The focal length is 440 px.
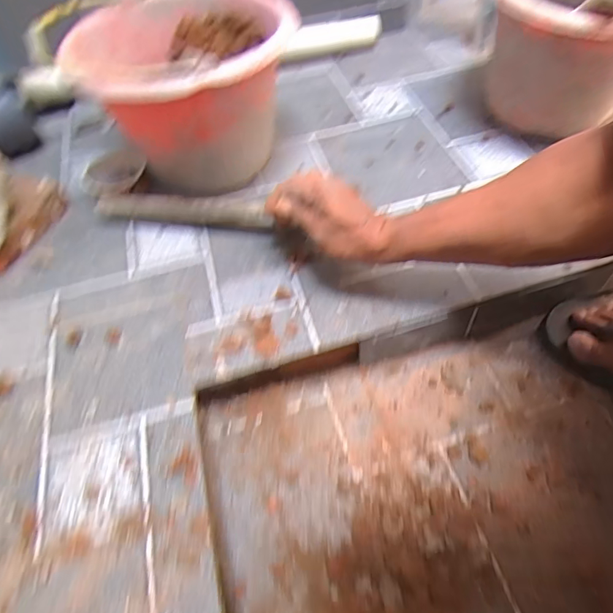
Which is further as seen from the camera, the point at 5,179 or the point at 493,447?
the point at 5,179

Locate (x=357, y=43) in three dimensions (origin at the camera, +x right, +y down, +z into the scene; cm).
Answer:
(10.3, -52.6, 85.2)

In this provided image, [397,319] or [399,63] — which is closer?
[397,319]

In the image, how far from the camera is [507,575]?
1.400ft

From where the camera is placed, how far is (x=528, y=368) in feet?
1.786

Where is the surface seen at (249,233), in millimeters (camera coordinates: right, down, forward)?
(-77, -100, 596)

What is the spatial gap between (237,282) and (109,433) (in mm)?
223

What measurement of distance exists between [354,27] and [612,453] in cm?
82.8

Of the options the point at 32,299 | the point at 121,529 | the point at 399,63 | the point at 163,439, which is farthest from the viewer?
the point at 399,63

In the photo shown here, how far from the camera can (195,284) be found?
55.8 cm

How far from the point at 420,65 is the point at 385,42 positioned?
102 mm

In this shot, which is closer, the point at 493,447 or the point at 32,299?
the point at 493,447

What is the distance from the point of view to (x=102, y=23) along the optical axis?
1.975 ft

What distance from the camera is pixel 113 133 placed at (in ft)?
2.352

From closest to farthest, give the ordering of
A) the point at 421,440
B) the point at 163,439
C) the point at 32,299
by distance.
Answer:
the point at 163,439
the point at 421,440
the point at 32,299

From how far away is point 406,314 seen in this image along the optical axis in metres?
0.509

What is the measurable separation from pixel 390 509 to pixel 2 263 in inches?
22.47

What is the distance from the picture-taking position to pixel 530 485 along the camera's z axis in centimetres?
47.0

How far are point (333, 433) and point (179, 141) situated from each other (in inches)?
16.93

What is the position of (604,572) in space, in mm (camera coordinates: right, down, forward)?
(291, 259, 425)

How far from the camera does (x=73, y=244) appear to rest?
620mm

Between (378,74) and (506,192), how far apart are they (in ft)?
1.729

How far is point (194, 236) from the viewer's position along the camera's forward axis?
60.0 centimetres
